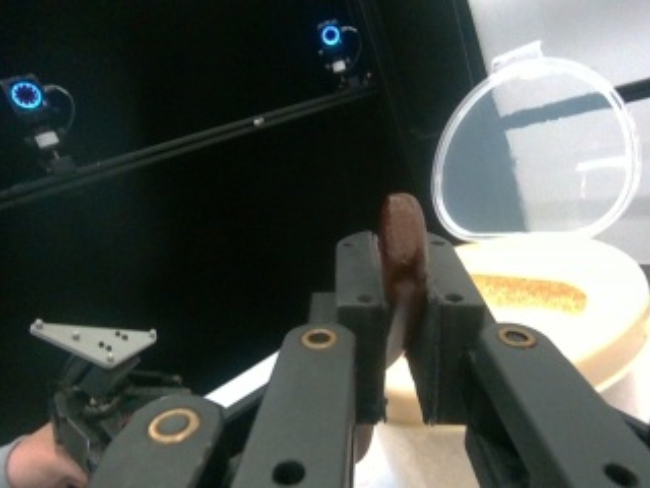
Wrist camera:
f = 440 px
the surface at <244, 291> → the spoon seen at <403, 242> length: 1301 mm.
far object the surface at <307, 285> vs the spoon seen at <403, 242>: The surface at <307, 285>.
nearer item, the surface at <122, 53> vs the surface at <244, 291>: The surface at <122, 53>.
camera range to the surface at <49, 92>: 1063 mm.
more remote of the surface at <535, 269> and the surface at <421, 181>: The surface at <421, 181>.
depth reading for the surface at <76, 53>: 1087 mm.
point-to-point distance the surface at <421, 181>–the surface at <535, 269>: 1392 mm.
